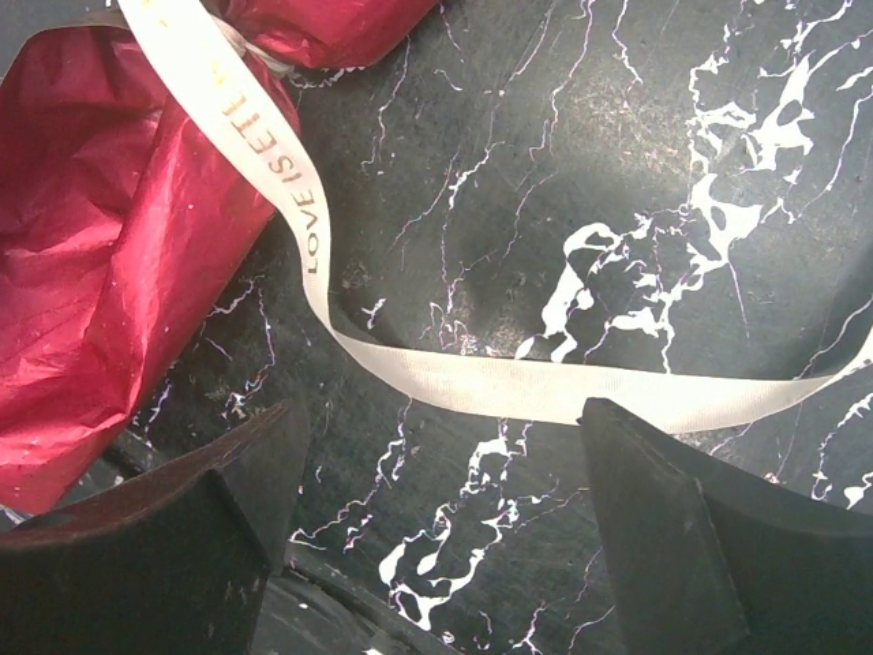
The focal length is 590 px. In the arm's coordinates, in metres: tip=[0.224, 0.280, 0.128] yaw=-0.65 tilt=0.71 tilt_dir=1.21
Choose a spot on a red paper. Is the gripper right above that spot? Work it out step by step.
Red paper: pixel (57, 265)
Going straight down, the gripper lands at: (492, 325)
Offset right in the picture ≈ -0.141 m
Offset up in the picture ≈ 0.031 m
Picture right, in the arm's axes = (cos(yaw), sin(yaw)) = (cos(-0.65), sin(-0.65)) = (0.796, -0.605)
Picture up, in the arm's axes = (-sin(yaw), cos(yaw)) = (0.605, 0.796)
Move = offset right × picture right + offset up × picture up = -0.141 × (0.796, -0.605) + 0.031 × (0.605, 0.796) = (-0.093, 0.110) m
Target = tip + move = (0.224, 0.280) + (-0.093, 0.110) = (0.131, 0.390) m
Distance to move = √((-0.093)² + 0.110²) = 0.144 m
Lined up (within 0.02 m)? 0.144 ≥ 0.02, so no
